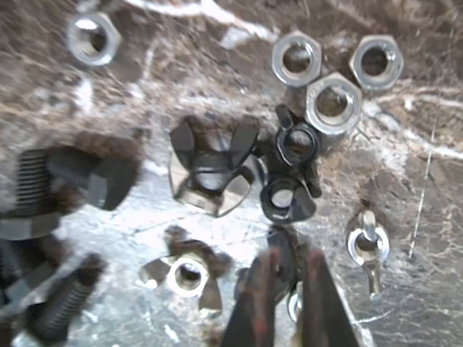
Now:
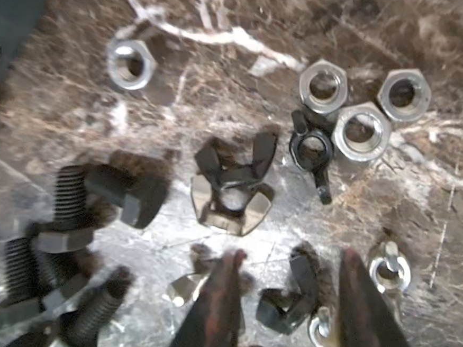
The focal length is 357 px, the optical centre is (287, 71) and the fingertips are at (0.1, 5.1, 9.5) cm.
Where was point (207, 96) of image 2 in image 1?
[177, 71]
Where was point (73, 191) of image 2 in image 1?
[35, 175]
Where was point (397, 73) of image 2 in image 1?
[369, 39]
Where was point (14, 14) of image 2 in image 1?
out of view
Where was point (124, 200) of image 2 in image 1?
[89, 180]
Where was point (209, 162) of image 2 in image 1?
[184, 143]
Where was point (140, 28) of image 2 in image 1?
[103, 2]
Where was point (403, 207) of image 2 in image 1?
[380, 177]
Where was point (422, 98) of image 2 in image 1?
[395, 65]
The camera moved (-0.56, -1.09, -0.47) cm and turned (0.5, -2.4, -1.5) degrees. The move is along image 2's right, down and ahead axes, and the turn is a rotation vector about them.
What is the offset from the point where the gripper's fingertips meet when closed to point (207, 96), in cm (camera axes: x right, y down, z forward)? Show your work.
In image 1: (177, 71)
Lens distortion: small, but non-square pixels can throw off triangulation
Estimated depth ≈ 17.0 cm
Right of the camera = (x - centre x) × depth / focal length = (207 - 287) × 17.0 / 357 = -3.8 cm
Down from the camera = (y - centre y) × depth / focal length = (96 - 71) × 17.0 / 357 = 1.2 cm
From the fingertips = (right, down, depth) - fingertips = (-3.8, 1.2, 17.0) - (0.1, 5.1, 9.5) = (-3.9, -3.9, 7.5) cm
Between the fingers? no
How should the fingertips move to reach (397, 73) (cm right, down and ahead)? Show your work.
In image 1: (369, 39)
Lens distortion: small, but non-square pixels can throw off triangulation
Estimated depth ≈ 15.2 cm
Right of the camera = (x - centre x) × depth / focal length = (397 - 287) × 15.2 / 357 = 4.7 cm
Down from the camera = (y - centre y) × depth / focal length = (73 - 71) × 15.2 / 357 = 0.1 cm
From the fingertips = (right, down, depth) - fingertips = (4.7, 0.1, 15.2) - (0.1, 5.1, 9.5) = (4.6, -5.0, 5.7) cm
Between the fingers? no
